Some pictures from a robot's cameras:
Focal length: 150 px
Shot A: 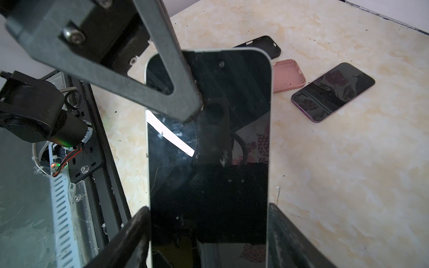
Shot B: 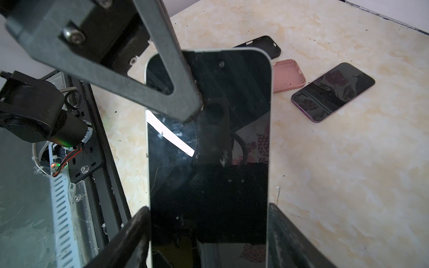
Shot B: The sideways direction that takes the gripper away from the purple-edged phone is left.
